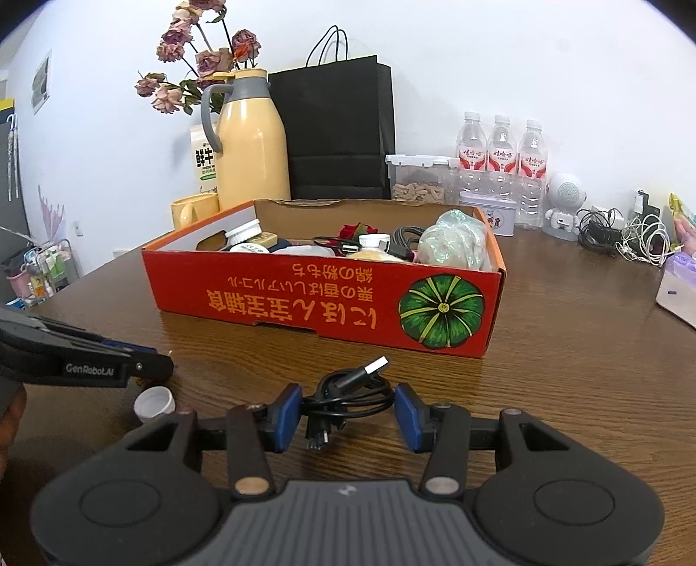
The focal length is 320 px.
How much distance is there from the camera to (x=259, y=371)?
0.225 m

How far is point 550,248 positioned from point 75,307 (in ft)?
2.463

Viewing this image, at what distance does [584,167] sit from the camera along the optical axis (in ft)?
1.610

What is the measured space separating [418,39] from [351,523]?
76.0cm

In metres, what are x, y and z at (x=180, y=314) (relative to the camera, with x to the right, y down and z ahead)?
(-0.172, 0.000, 0.299)

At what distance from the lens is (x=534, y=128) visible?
1.556ft

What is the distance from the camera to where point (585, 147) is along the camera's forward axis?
46.9 centimetres

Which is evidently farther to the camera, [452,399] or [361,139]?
[361,139]

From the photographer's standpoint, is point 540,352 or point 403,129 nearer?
point 540,352

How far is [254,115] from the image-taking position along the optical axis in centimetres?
46.6

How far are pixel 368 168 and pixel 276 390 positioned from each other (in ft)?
1.594

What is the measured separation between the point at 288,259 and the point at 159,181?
3.196ft

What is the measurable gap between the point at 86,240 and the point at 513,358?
180.2 centimetres

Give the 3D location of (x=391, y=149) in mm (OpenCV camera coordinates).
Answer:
(85, -330, 585)

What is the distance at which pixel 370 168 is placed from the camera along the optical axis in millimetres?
559

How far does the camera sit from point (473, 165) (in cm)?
54.3

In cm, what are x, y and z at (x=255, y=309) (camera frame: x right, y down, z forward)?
(-7.8, -0.4, 26.3)

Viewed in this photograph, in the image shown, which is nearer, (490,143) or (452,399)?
(452,399)

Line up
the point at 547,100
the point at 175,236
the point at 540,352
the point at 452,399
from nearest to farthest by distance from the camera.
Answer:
the point at 452,399 → the point at 540,352 → the point at 175,236 → the point at 547,100

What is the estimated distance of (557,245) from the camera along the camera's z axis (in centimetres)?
48.2

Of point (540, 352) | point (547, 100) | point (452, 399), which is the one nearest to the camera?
point (452, 399)

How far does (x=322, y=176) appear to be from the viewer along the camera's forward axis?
0.602 m

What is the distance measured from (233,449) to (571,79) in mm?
776
